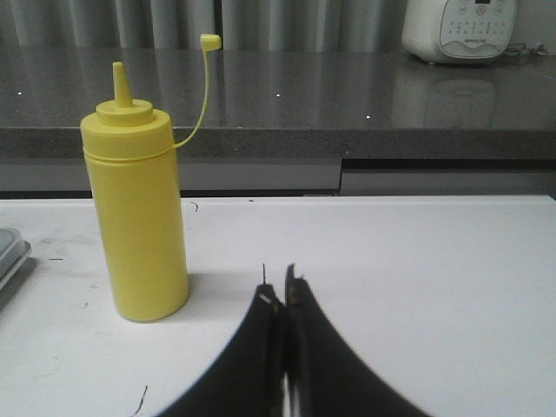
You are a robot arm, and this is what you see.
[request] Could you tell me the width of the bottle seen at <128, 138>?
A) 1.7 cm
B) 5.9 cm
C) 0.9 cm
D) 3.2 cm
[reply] B
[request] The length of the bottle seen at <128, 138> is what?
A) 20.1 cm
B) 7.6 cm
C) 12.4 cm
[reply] A
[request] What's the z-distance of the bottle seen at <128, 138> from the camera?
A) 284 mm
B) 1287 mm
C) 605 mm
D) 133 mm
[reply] A
